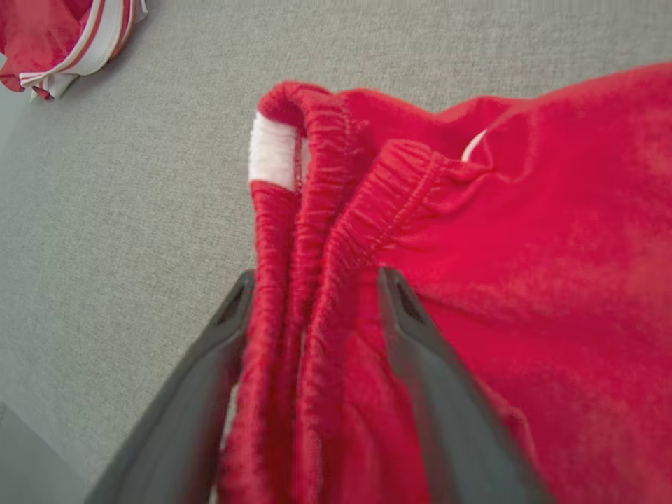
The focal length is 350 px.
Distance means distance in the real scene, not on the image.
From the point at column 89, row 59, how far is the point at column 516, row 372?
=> 34.8 cm
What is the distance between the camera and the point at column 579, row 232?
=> 11.6 cm
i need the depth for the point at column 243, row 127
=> 19.4 cm
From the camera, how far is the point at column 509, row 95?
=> 14.4 cm
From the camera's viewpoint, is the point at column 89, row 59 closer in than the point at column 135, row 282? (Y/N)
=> N
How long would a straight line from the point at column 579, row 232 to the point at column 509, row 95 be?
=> 6.4 cm
